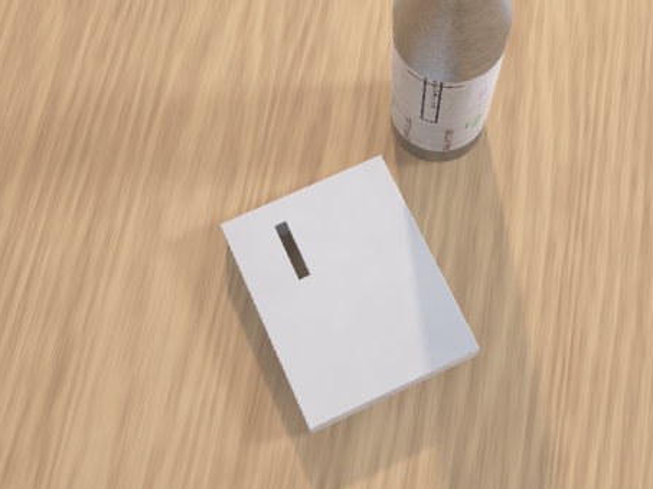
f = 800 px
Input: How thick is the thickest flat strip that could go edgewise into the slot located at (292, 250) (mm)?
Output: 7
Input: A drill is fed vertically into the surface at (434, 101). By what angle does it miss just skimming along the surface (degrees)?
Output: 0
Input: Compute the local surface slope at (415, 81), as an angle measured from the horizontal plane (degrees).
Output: 90
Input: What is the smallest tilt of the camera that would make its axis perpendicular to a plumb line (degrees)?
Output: 72
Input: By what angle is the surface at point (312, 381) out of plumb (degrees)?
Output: 90
